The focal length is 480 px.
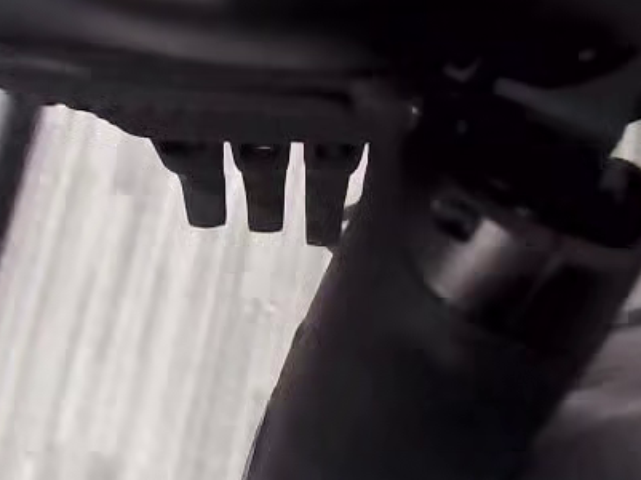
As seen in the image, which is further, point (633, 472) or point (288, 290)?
point (288, 290)

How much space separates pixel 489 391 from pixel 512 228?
0.075ft

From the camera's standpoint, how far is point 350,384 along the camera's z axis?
0.079 m

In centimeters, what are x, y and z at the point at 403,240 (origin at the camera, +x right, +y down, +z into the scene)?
(1.1, 0.0, 6.1)

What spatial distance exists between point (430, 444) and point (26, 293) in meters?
0.787

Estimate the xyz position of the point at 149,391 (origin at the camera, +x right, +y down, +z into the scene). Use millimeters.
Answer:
(-230, 205, 655)

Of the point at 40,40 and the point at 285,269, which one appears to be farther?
the point at 285,269

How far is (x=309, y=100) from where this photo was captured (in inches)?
2.46

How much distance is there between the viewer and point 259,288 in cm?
64.1

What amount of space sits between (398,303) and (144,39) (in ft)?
0.144

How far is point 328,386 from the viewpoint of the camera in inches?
3.32

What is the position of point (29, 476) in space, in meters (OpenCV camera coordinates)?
(-0.406, 0.330, 0.677)

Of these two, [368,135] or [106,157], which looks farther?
[106,157]

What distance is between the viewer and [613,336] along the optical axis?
0.105 meters

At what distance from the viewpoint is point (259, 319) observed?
0.636 metres

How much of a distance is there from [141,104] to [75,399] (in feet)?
2.399

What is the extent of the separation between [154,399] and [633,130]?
69.8 centimetres

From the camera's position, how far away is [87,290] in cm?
69.3

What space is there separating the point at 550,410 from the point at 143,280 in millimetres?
675

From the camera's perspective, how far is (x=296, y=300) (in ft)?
2.062

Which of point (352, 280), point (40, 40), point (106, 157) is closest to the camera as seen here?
point (40, 40)

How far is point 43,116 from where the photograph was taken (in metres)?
0.744

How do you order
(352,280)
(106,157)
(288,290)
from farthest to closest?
(106,157), (288,290), (352,280)
